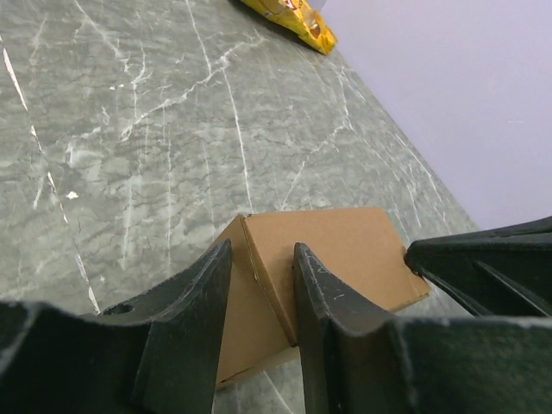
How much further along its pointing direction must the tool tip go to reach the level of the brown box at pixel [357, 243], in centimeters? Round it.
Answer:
2 cm more.
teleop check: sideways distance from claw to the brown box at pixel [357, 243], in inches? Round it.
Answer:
Estimate: 2 in right.
